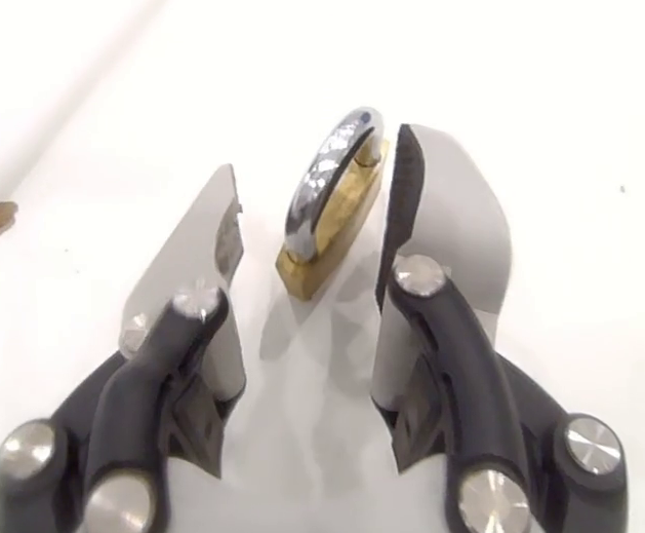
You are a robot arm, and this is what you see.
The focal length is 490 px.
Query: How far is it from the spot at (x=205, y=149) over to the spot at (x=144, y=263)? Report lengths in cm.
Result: Approximately 4.3 centimetres.
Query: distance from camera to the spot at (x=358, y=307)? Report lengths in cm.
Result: Approximately 15.2 centimetres.
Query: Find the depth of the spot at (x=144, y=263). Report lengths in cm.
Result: Approximately 15.7 centimetres.
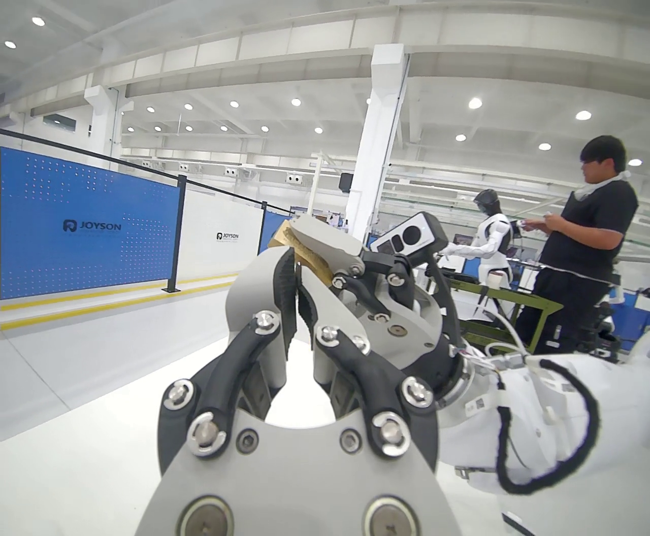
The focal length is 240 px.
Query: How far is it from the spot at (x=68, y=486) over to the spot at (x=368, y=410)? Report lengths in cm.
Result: Approximately 37.8 centimetres.
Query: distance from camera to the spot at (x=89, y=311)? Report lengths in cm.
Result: Approximately 170.7 centimetres.
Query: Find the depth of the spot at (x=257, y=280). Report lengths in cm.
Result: Approximately 11.6 centimetres.
